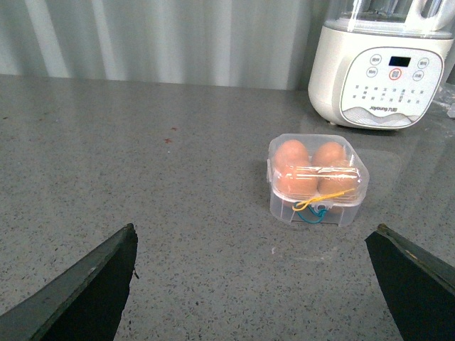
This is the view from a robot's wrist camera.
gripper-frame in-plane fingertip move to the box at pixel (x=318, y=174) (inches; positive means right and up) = 3.3, -2.9
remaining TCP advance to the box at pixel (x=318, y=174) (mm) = 170
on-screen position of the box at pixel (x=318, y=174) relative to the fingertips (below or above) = above
